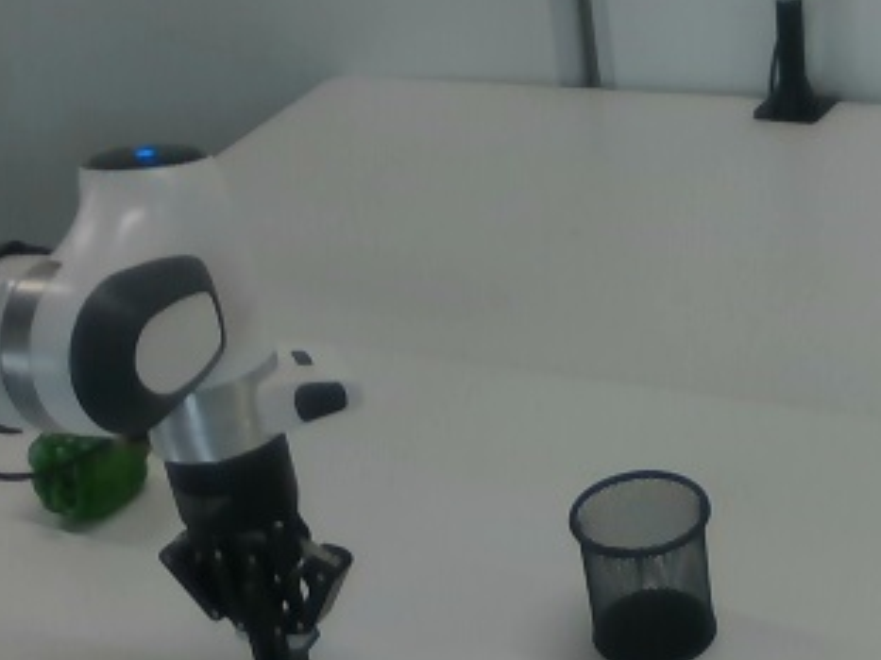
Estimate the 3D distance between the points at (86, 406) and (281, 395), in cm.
14.8
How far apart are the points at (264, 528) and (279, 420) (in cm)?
7.1
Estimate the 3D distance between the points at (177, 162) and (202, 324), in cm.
8.9
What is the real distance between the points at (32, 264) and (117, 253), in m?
0.047
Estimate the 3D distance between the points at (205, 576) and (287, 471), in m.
0.110
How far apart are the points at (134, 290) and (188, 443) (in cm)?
13.1
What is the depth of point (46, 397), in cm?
88.4
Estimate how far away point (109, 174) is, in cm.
92.3
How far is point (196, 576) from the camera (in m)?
1.101
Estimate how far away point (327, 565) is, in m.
1.053
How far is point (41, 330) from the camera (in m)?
0.874
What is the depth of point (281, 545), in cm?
105.0
